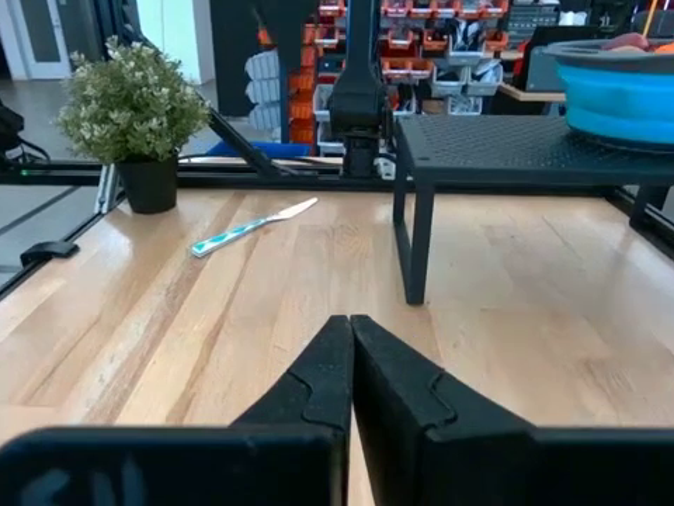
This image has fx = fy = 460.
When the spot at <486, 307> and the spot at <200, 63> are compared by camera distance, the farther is the spot at <200, 63>.
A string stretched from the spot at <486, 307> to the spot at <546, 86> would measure two hundred six centimetres.
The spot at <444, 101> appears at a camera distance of two hundred twenty-six centimetres.
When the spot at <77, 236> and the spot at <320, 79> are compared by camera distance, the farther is the spot at <320, 79>.
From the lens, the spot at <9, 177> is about seventy-one centimetres away.
